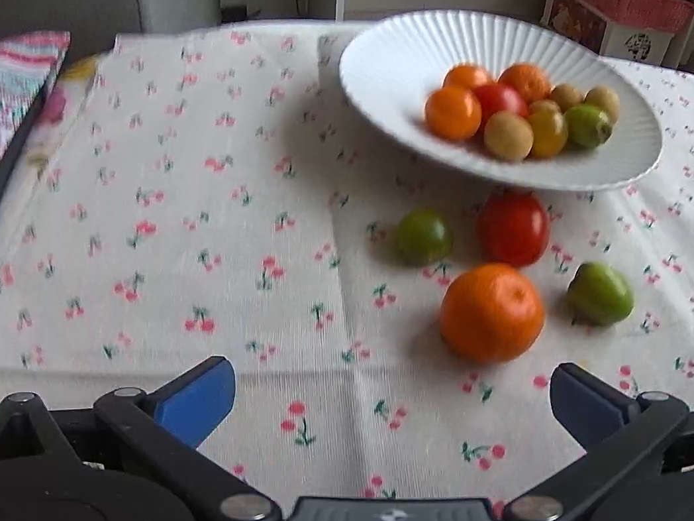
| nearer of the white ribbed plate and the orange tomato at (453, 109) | orange tomato |
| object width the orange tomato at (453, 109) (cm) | 3.2 |
